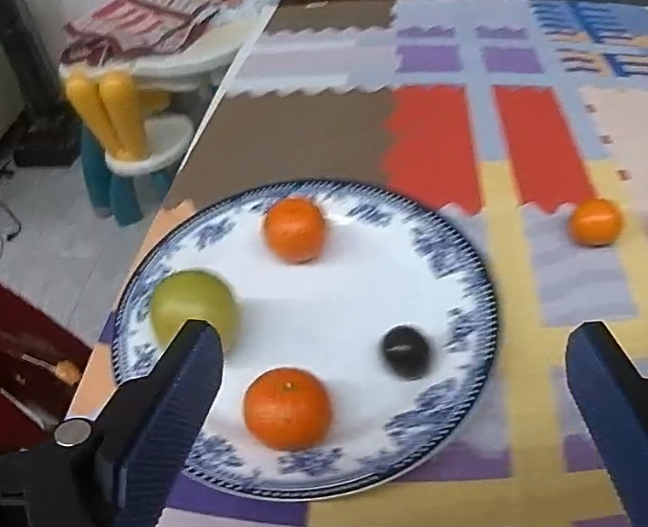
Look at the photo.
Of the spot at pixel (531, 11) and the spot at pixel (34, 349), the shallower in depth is the spot at pixel (34, 349).
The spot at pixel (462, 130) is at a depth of 410 mm.
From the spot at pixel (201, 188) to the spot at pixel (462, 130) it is 215 mm.
